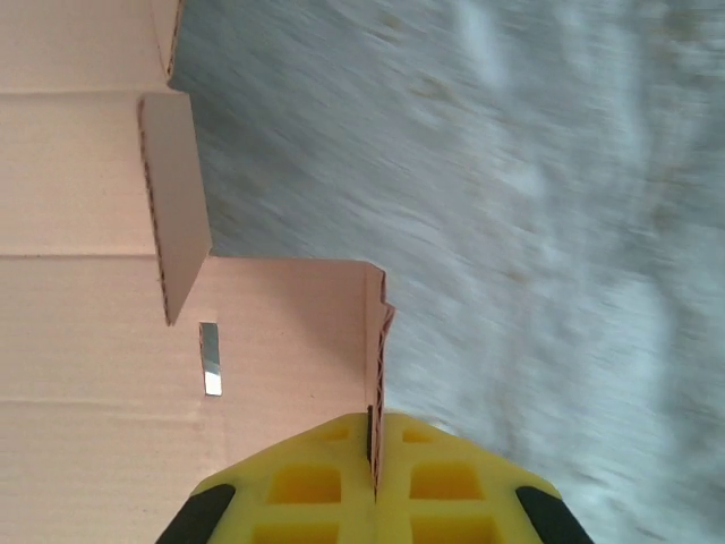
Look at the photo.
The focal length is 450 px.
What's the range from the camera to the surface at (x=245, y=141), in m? 0.150 m or so.
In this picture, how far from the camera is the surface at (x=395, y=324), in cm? 19.3 cm, roughly.
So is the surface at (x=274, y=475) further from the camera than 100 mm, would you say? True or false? false
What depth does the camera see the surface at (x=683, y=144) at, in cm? It's 19.7 cm away.
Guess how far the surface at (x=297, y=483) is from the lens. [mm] Depth: 70 mm.
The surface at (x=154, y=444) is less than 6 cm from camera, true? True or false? false
